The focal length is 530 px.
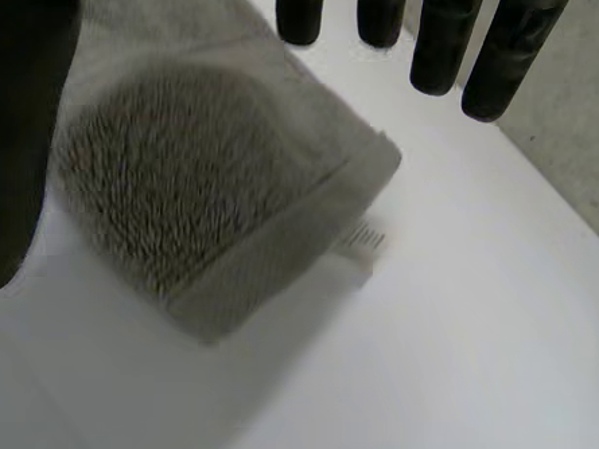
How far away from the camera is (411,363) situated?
30.2cm

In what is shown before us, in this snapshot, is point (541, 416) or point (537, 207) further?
point (537, 207)

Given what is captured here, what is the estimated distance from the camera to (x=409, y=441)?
27.5 centimetres

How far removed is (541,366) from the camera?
1.222ft

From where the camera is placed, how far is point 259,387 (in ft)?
0.794

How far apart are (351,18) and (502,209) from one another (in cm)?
22.9

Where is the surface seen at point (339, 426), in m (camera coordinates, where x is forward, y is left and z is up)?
(0.255, -0.019, -0.098)

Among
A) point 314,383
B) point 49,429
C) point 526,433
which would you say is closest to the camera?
point 49,429

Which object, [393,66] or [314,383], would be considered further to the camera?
[393,66]

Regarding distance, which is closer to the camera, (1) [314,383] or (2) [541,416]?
(1) [314,383]

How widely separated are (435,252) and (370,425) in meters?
0.145

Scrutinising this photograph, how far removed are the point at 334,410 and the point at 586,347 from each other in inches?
10.37

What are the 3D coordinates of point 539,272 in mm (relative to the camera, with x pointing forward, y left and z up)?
(443, -197, -39)

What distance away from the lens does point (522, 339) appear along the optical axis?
1.233 feet

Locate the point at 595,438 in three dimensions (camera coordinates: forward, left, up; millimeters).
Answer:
(365, -202, -147)

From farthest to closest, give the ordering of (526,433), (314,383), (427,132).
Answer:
1. (427,132)
2. (526,433)
3. (314,383)

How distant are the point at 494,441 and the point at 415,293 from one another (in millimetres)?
96

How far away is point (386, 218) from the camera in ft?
1.183

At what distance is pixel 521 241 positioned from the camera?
455mm

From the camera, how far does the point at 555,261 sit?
47.1 cm

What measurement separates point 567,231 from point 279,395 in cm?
39.4

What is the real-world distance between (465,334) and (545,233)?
0.203m

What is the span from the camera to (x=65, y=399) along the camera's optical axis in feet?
0.638
